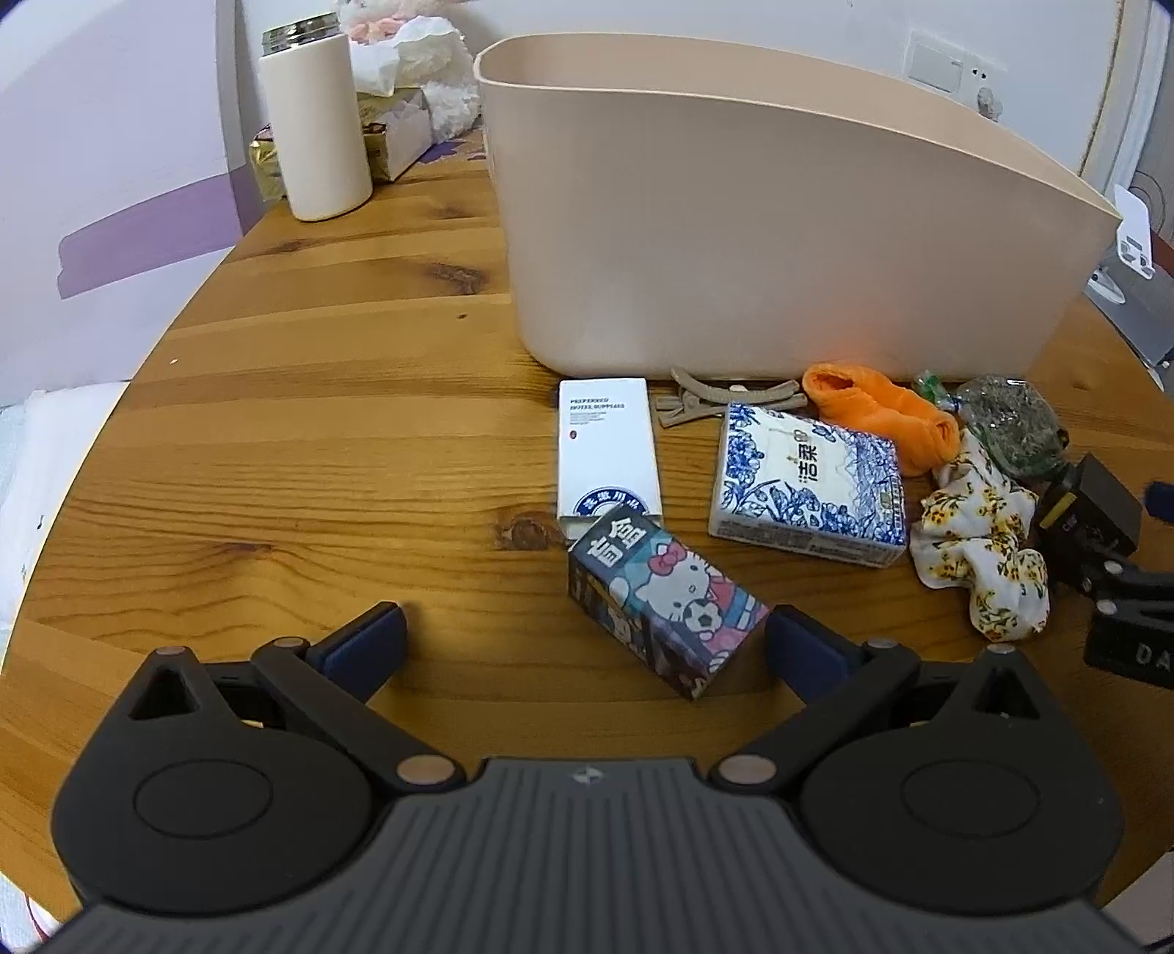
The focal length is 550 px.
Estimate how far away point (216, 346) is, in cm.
24.3
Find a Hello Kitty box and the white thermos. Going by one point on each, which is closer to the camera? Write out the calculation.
Hello Kitty box: at (665, 599), depth: about 13.5 cm
White thermos: at (316, 125), depth: about 27.8 cm
Compare the depths: 13.5 < 27.8
Closer to the camera: Hello Kitty box
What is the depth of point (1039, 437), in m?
0.171
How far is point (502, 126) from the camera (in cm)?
13.3
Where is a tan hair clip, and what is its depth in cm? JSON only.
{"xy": [705, 401], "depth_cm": 20.6}
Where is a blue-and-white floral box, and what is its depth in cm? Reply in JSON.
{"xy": [808, 489], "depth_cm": 16.0}
